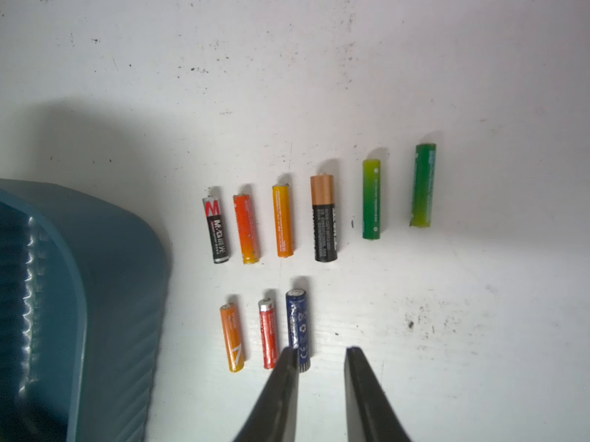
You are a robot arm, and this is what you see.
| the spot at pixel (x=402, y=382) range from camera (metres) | 0.151 |
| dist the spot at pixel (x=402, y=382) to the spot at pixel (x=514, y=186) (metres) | 0.126 |
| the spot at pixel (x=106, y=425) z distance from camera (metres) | 0.153 |
